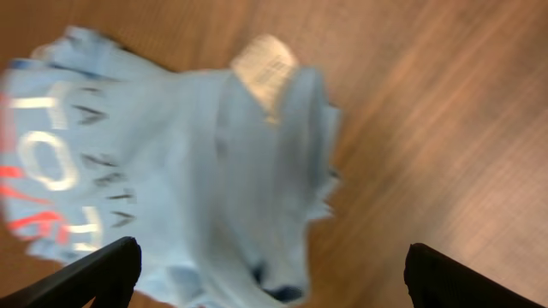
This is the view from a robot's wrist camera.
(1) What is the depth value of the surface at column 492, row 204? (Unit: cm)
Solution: 16.9 centimetres
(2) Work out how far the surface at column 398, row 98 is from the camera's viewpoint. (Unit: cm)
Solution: 17.2 centimetres
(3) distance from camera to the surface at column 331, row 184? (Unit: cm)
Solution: 19.0 centimetres
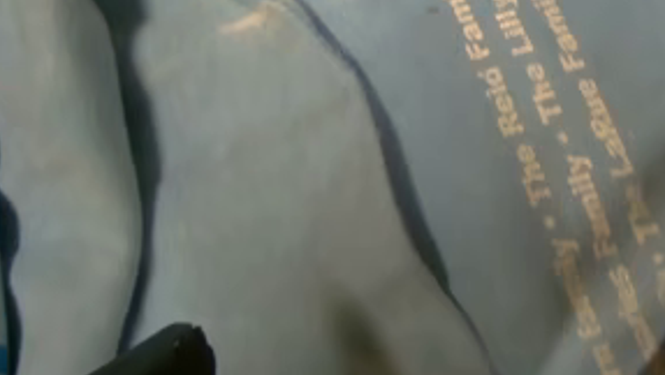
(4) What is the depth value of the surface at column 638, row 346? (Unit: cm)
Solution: 13.9 centimetres
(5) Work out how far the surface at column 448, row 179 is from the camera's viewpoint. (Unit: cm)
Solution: 15.1 centimetres
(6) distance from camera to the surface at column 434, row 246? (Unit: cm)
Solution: 15.2 centimetres
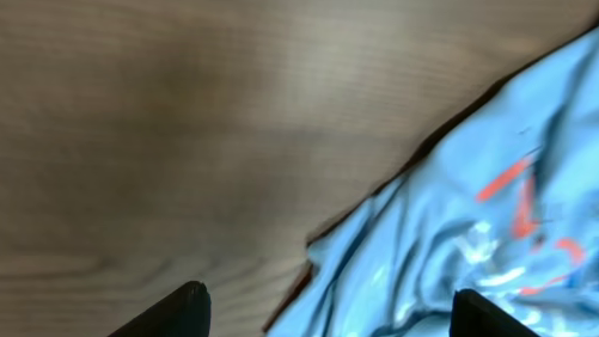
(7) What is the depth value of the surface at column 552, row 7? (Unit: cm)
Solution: 24.1 centimetres
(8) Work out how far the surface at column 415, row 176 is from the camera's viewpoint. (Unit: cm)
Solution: 25.1 centimetres
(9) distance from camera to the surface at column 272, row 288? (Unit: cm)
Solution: 27.6 centimetres
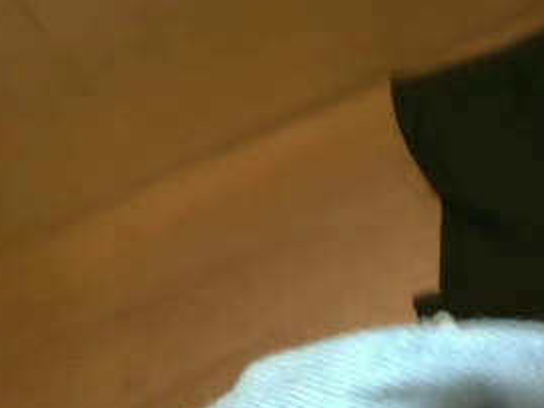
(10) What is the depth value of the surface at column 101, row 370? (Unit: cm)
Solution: 67.5 centimetres
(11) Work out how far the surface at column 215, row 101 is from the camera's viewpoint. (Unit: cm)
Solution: 73.8 centimetres
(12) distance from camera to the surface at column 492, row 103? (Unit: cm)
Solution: 70.9 centimetres
